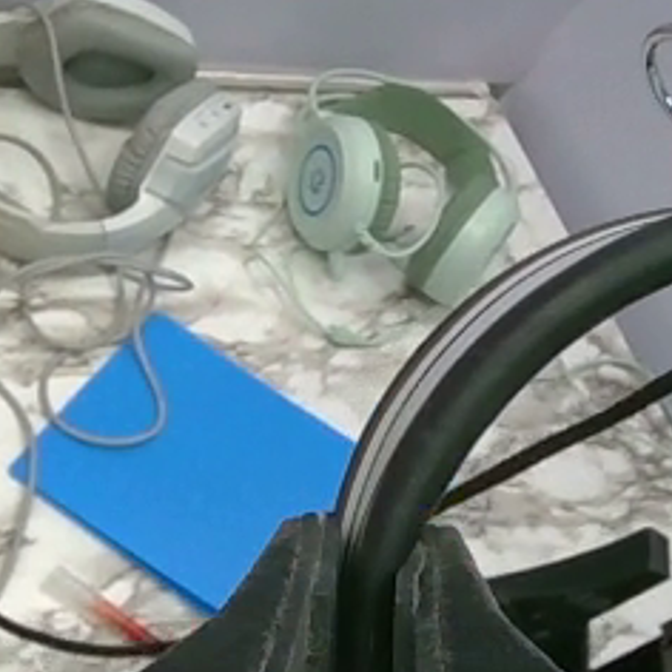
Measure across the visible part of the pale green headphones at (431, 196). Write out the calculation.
Actual size ≈ 17.4 cm
Opposite edges: (294, 137), (508, 229)
Size in the image = √((508 - 294)² + (229 - 137)²) = 233 px
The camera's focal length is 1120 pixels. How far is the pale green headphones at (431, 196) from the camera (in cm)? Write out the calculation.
Distance from the camera = focal length · actual size / size in the image = 1120 · 17.4 / 233 = 83.6 cm
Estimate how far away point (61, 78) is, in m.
0.747
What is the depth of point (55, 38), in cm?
72.3
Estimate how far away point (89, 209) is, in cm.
75.8
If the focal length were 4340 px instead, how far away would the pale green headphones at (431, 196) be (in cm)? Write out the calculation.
Distance from the camera = focal length · actual size / size in the image = 4340 · 17.4 / 233 = 324.1 cm
